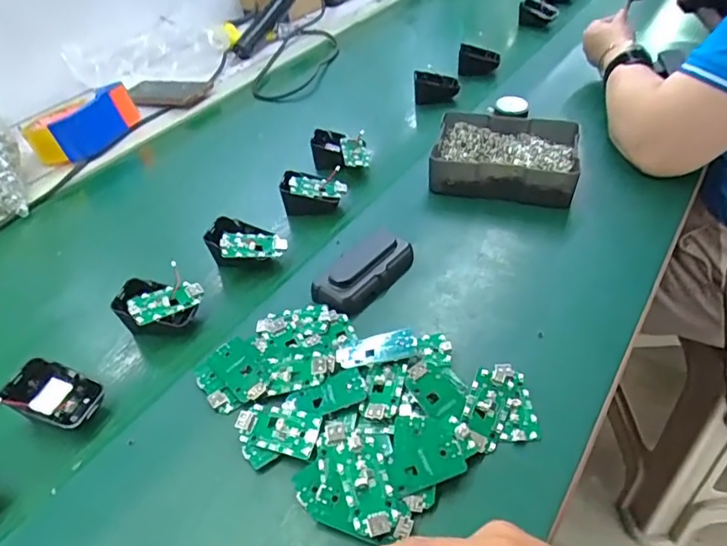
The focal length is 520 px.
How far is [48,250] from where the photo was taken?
719mm

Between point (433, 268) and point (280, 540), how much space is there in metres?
0.28

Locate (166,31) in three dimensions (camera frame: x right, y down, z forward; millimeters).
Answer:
(-405, -497, 1070)

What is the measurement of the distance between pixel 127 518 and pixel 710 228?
2.379 ft

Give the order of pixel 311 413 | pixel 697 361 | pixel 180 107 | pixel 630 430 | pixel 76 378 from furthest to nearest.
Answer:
pixel 630 430 > pixel 180 107 > pixel 697 361 > pixel 76 378 > pixel 311 413

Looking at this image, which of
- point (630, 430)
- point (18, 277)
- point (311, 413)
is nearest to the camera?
point (311, 413)

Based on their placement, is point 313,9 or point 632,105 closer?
point 632,105

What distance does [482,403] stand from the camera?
0.39 meters

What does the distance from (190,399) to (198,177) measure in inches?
22.67

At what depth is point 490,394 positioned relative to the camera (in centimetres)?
39.4

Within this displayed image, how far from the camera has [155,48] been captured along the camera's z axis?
0.95m

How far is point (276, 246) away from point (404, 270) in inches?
5.22

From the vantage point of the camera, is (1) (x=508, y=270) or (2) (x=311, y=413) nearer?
(2) (x=311, y=413)

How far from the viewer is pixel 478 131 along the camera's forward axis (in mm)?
646

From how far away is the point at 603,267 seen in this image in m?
0.57

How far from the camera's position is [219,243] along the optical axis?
525 millimetres

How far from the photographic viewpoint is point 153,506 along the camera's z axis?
1.173ft

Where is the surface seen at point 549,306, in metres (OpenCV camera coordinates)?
(0.201, 0.037, 0.563)

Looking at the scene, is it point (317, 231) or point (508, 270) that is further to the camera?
point (317, 231)

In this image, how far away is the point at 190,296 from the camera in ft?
1.59

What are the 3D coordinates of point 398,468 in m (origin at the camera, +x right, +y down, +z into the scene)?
(0.024, 0.134, 0.356)

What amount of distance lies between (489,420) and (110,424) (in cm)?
30.2

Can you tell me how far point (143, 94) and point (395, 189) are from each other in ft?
2.02
